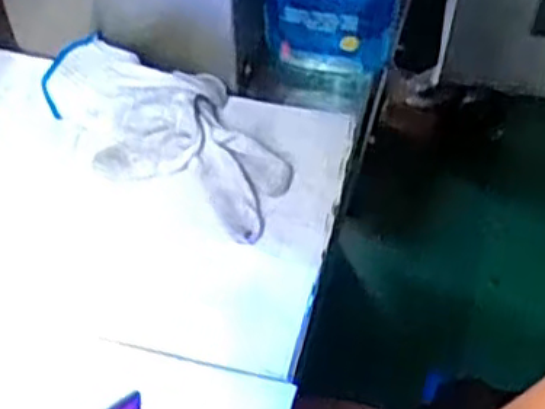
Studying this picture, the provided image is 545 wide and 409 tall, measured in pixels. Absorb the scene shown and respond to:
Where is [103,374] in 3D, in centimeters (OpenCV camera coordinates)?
(-9.9, 10.0, 51.1)

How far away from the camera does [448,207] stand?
1349 mm

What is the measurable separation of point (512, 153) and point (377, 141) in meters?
0.269

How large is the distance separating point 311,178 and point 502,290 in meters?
0.860

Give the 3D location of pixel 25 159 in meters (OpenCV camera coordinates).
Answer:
(-0.167, -0.030, 0.587)

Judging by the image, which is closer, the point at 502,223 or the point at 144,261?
the point at 144,261

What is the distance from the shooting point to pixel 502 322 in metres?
1.336

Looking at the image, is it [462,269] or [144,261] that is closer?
[144,261]

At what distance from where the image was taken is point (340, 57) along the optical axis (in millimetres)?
604

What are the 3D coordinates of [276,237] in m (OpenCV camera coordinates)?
(0.003, 0.021, 0.546)

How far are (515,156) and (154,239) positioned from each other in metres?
1.091

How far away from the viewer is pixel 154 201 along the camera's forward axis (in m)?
0.563

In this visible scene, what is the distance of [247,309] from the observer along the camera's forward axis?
53.9 cm

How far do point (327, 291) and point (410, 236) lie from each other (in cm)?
15.2

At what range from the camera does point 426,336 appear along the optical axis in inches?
52.99

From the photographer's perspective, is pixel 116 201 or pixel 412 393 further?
pixel 412 393

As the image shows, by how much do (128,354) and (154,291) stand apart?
2.06 inches

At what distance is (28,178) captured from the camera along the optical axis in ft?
1.897

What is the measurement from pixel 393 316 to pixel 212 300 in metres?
0.838

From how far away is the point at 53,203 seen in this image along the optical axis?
1.870ft

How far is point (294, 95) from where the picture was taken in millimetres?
625
